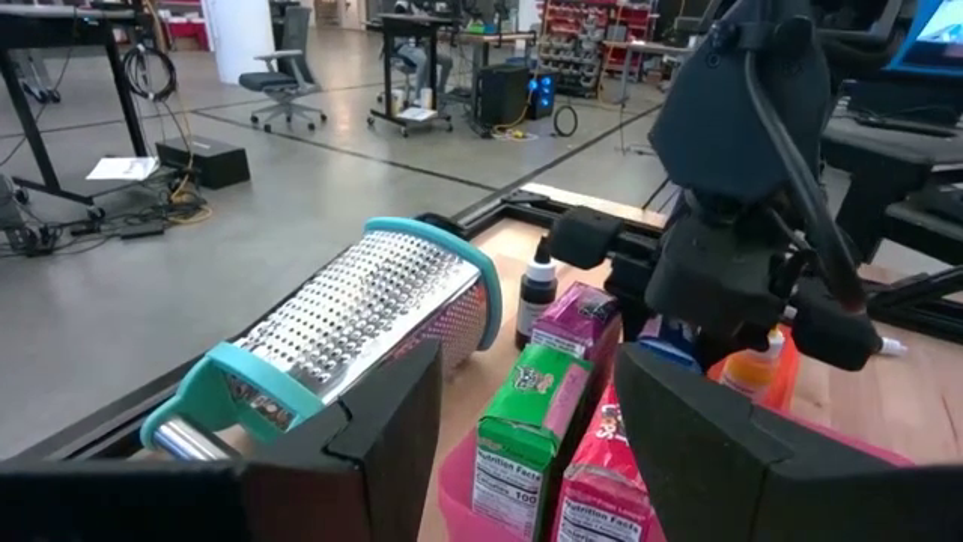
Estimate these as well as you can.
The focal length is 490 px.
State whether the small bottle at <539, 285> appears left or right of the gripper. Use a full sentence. Compared with the jaws, the small bottle at <539, 285> is off to the right.
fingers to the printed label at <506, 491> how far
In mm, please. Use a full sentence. The printed label at <506, 491> is located 161 mm from the end effector's fingertips.
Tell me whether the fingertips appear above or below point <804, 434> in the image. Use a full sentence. In the image, the fingertips are above point <804, 434>.
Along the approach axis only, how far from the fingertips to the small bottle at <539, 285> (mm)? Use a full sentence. Moving straight along its axis, the tool tip reaches the level of the small bottle at <539, 285> after 318 mm.
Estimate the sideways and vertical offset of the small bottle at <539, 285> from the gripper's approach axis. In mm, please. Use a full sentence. To line the gripper up with the small bottle at <539, 285> in its own frame, it should move 38 mm to the right and 104 mm down.
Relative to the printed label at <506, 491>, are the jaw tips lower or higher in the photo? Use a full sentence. In the photo, the jaw tips appear higher than the printed label at <506, 491>.
